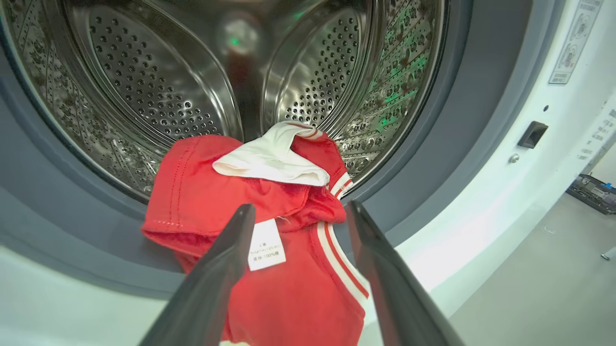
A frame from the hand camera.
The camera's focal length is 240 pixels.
Point x=532, y=202 is at a depth of 20.2 cm.
Comparing the clothes near x=202, y=202 and point x=398, y=174, the smaller distance from the camera belongs to the clothes near x=202, y=202.
The segment joining point x=527, y=40 and the clothes near x=202, y=202 has a length of 22.7 cm.
